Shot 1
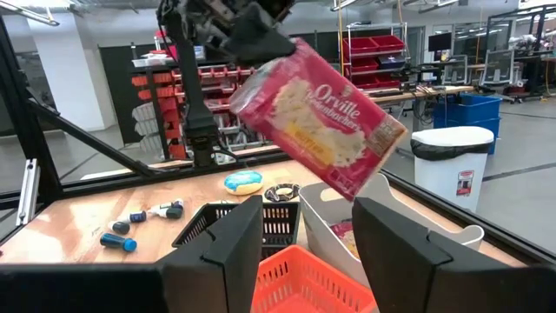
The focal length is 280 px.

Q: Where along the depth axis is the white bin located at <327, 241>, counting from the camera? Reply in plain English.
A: In camera coordinates, the white bin located at <327, 241> has a depth of 305 mm.
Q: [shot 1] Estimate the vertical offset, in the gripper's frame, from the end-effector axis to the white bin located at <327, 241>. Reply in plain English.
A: In the eye-in-hand camera, the up/down gap between the gripper's aim and the white bin located at <327, 241> is 135 mm down.
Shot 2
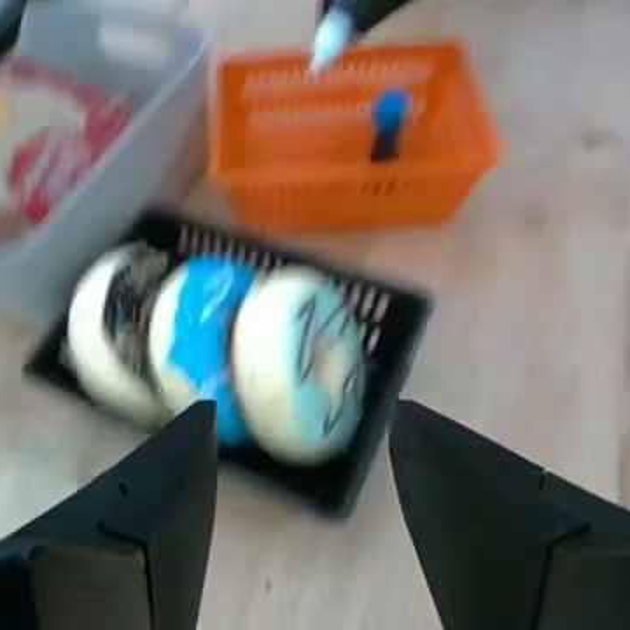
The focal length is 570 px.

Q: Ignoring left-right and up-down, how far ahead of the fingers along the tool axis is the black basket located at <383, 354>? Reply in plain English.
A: Along the gripper's pointing direction, the black basket located at <383, 354> lies ahead of the fingertips by 152 mm.
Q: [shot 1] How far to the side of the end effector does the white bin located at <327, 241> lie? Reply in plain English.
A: Measured sideways from the fingers, the position of the white bin located at <327, 241> is 40 mm right.
